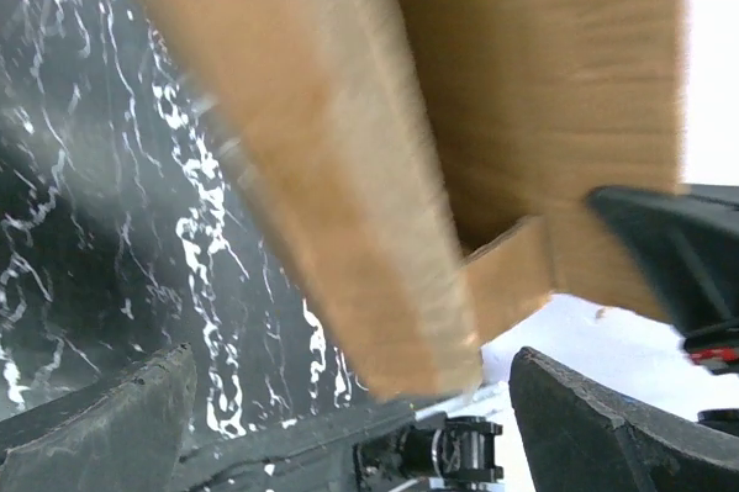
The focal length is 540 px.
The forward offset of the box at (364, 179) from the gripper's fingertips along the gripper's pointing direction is 82 millimetres.
